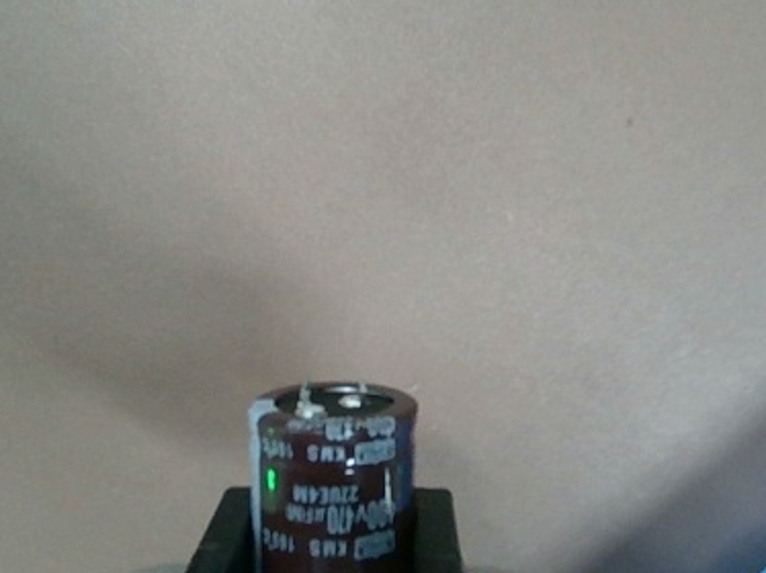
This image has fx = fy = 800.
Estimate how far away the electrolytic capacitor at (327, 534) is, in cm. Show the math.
Real size ~ 2.6 cm
Edges: (257, 534), (412, 534)
Size in pixels = 412 - 257 = 155 px
Depth = focal length * real size / size in pixels = 800 * 2.6 / 155 = 13.4 cm
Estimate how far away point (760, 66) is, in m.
0.206
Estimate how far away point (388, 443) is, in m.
0.130
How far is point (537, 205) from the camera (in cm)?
20.7
